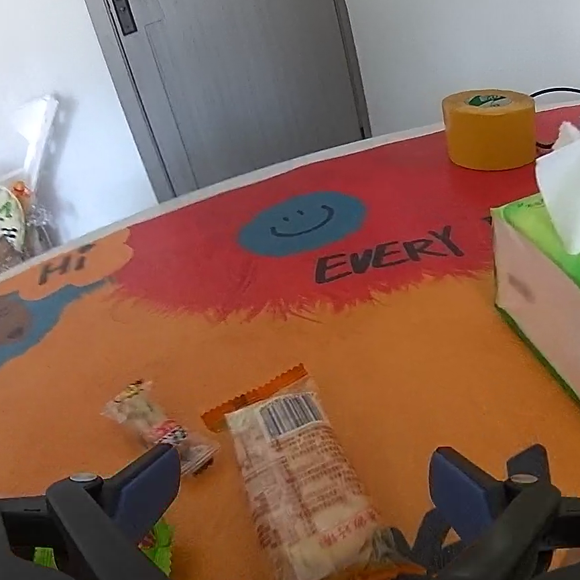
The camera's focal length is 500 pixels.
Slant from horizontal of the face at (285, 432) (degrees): 1
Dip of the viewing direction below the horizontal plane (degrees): 34
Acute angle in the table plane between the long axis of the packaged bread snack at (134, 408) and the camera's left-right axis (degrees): 41
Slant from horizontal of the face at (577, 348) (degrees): 89
